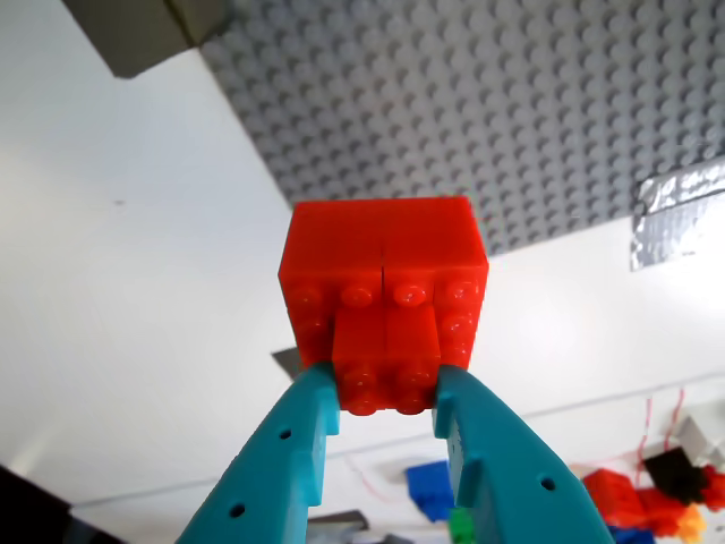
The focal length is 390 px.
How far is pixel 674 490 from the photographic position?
245 millimetres

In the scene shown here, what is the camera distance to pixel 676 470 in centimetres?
24.7

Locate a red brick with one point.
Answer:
(385, 297)
